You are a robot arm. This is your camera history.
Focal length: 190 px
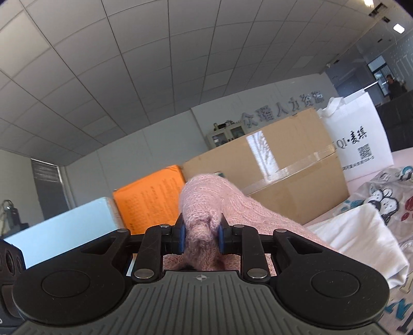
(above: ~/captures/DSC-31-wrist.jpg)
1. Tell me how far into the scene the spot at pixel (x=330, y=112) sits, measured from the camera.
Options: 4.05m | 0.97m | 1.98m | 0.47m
0.47m
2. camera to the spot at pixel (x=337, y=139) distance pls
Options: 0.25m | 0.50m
0.50m
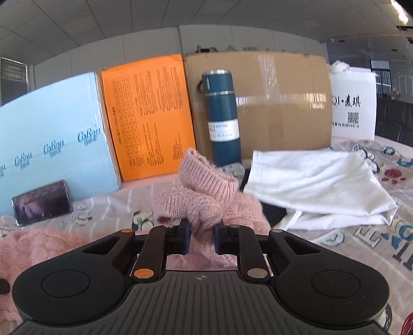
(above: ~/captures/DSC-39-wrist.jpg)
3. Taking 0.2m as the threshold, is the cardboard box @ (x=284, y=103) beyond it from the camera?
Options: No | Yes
Yes
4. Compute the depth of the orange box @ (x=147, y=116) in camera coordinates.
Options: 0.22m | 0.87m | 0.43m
0.43m
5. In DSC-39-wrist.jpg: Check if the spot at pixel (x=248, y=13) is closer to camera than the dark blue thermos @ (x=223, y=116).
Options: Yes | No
No
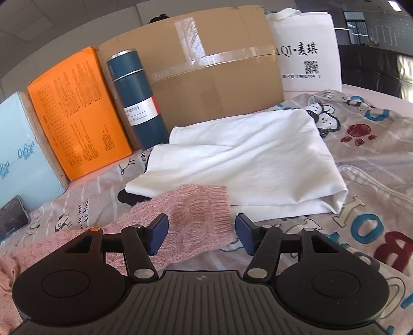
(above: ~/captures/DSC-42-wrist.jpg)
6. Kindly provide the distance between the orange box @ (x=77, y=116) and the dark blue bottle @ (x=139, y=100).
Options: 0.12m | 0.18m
0.18m
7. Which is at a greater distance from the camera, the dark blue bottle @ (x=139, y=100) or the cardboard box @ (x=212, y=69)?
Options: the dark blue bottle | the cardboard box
the cardboard box
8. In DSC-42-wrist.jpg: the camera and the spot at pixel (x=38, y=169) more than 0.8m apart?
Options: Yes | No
No
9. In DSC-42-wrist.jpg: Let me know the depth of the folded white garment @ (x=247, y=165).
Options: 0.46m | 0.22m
0.22m
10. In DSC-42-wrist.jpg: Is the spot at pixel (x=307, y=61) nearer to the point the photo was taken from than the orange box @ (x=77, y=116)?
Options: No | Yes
No
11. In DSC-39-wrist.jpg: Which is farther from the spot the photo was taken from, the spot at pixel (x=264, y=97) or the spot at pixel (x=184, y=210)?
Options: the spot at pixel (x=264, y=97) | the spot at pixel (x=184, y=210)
the spot at pixel (x=264, y=97)
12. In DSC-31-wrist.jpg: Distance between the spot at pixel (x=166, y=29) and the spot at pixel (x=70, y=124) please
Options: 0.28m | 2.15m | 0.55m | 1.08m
2.15m
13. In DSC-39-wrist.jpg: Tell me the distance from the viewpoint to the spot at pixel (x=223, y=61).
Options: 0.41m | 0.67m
0.41m
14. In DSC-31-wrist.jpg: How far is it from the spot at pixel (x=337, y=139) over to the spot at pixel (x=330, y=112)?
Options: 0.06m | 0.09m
0.09m
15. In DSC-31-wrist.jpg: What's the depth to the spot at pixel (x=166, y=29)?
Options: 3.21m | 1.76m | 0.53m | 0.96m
1.76m
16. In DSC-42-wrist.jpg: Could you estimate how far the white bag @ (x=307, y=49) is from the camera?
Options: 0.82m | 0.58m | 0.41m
0.41m
